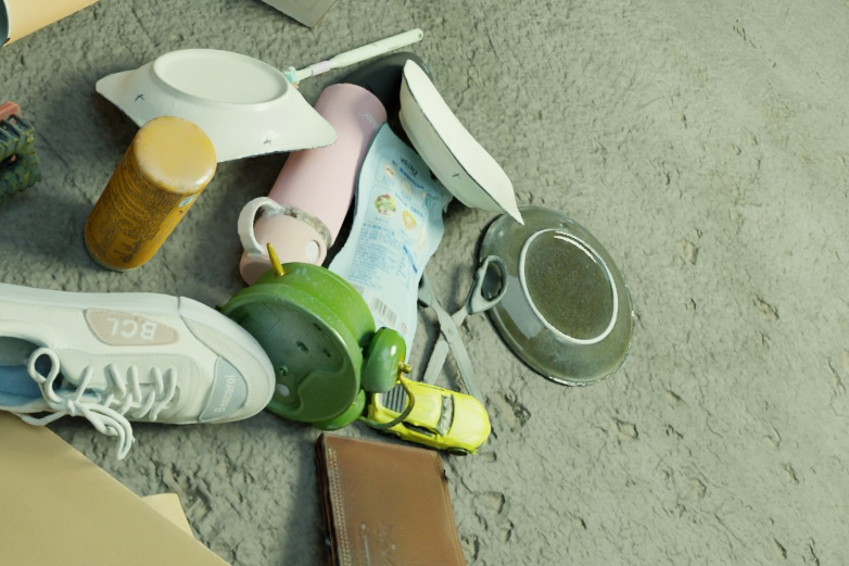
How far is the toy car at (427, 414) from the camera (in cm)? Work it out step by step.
Opposite edges: (370, 397), (491, 433)
Real span across the view: about 10.0 cm
Span in the image = sqrt((491 - 370)^2 + (433 - 397)^2) = 126 px
Focal length: about 1000 px
Distance from the camera = focal length * real span / span in the image = 1000 * 10.0 / 126 = 79.4 cm
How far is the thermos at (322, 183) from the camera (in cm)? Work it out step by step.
Opposite edges: (356, 84), (251, 284)
Real span across the view: about 18.6 cm
Span in the image = sqrt((356 - 251)^2 + (284 - 84)^2) = 226 px
Distance from the camera = focal length * real span / span in the image = 1000 * 18.6 / 226 = 82.3 cm
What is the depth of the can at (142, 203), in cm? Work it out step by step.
Opposite edges: (194, 123), (100, 265)
Real span across the view: about 12.1 cm
Span in the image = sqrt((194 - 100)^2 + (265 - 123)^2) = 170 px
Distance from the camera = focal length * real span / span in the image = 1000 * 12.1 / 170 = 71.2 cm
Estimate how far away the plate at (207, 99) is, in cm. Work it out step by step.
Opposite edges: (95, 85), (335, 139)
Real span across the view: about 19.6 cm
Span in the image = sqrt((335 - 95)^2 + (139 - 85)^2) = 246 px
Distance from the camera = focal length * real span / span in the image = 1000 * 19.6 / 246 = 79.7 cm
